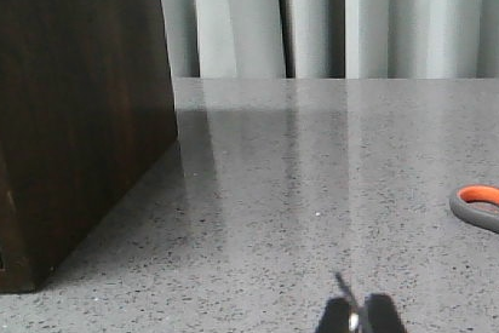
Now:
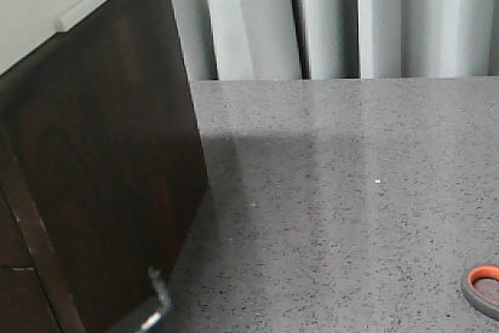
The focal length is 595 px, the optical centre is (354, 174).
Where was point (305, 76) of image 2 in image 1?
[290, 76]
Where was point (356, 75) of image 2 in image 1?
[342, 75]
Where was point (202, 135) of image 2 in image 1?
[177, 107]
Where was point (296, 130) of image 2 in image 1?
[276, 107]
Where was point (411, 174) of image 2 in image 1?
[396, 135]
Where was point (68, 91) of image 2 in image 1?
out of view
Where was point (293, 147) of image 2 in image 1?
[272, 117]
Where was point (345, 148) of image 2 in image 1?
[327, 119]
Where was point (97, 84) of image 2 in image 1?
out of view
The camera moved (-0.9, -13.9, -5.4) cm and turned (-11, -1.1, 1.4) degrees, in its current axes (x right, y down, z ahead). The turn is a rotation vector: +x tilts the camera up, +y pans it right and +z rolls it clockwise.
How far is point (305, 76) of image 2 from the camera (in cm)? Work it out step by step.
In image 1: (290, 76)
Lens distortion: small
Corrected for the turn = (290, 76) rotated by (11, 1.1, -1.4) degrees = (295, -45)
Disparity in y = -45 - 76 = -121 px
Pixels from centre = -45 - 174 = -219 px
Depth = (focal length * move down - pixels from centre * move ahead) / disparity = (595 * (-13.9) - (-219) * (-5.4)) / (-121) = (-8270.5 - 1182.6) / (-121) = -9453.1 / (-121) = 78.1 cm
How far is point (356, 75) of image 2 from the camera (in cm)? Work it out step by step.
In image 1: (342, 75)
Lens distortion: small
Corrected for the turn = (342, 75) rotated by (11, 1.1, -1.4) degrees = (349, -48)
Disparity in y = -48 - 75 = -123 px
Pixels from centre = -48 - 174 = -222 px
Depth = (focal length * move down - pixels from centre * move ahead) / disparity = (595 * (-13.9) - (-222) * (-5.4)) / (-123) = (-8270.5 - 1198.8) / (-123) = -9469.3 / (-123) = 77.0 cm
